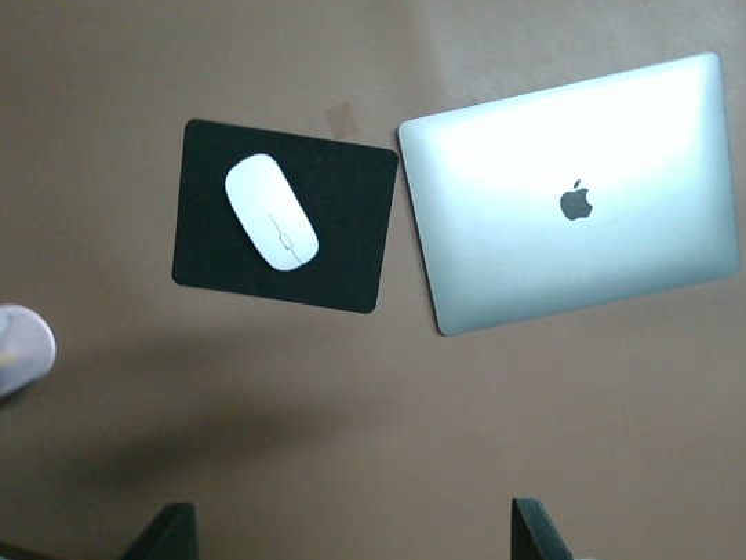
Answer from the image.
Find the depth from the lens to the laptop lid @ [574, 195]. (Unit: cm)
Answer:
51.1 cm
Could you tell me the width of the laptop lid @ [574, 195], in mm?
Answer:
210 mm
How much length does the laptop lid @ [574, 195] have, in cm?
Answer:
30.2 cm
